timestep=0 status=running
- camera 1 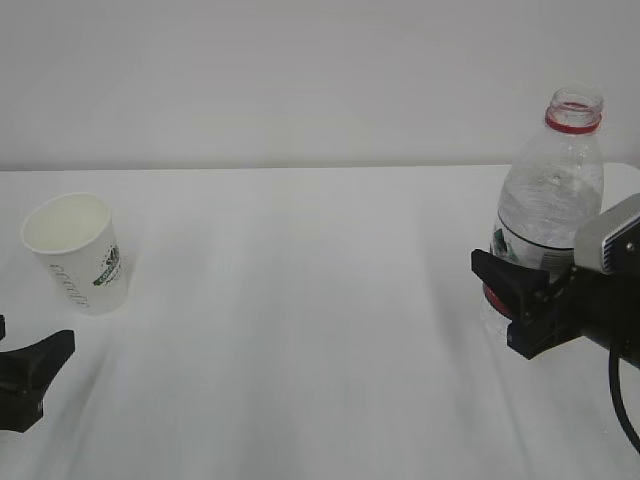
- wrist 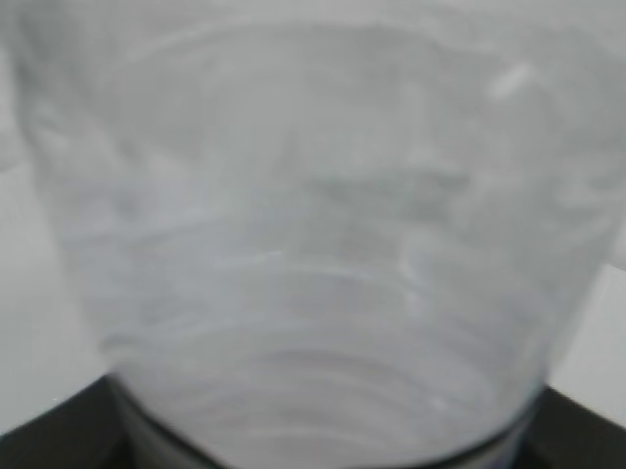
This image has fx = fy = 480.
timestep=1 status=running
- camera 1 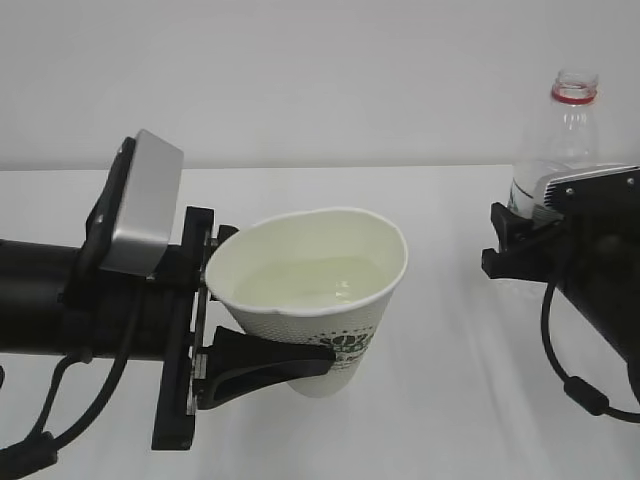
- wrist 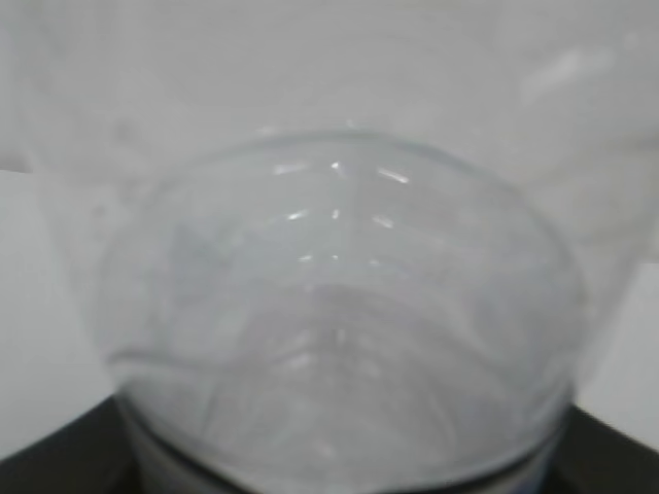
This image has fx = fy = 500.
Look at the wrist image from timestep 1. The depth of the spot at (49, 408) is nine inches.
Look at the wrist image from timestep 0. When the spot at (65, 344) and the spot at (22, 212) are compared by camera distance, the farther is the spot at (22, 212).
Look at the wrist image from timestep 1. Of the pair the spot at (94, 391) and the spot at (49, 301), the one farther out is the spot at (49, 301).
